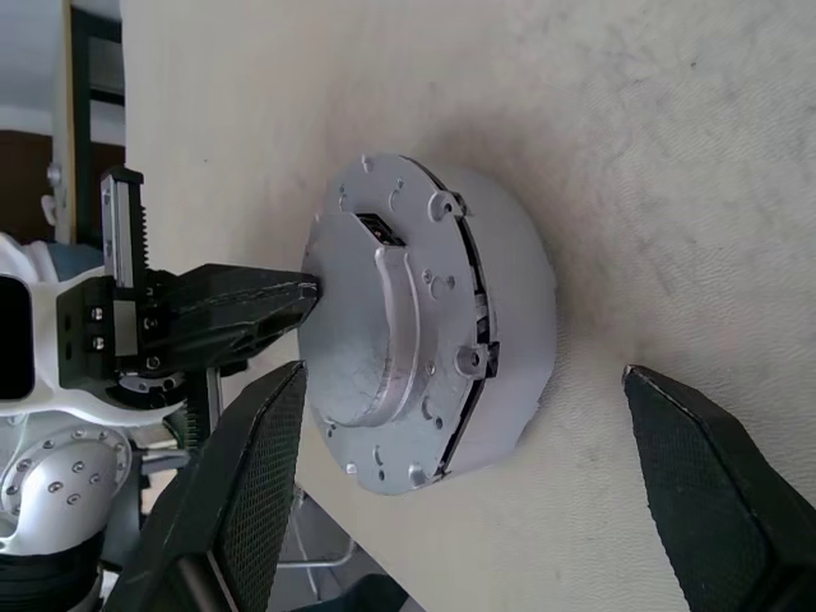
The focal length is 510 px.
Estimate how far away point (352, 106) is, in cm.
20.4
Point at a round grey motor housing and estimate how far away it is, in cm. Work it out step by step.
Location: (518, 319)
Edge pixels: (427, 167), (427, 486)
Span in the image = 486 - 167 = 319 px
True span ≈ 7.4 cm
Distance = focal length · true span / span in the image = 510 · 7.4 / 319 = 11.8 cm
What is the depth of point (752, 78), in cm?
9.5
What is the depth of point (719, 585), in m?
0.07
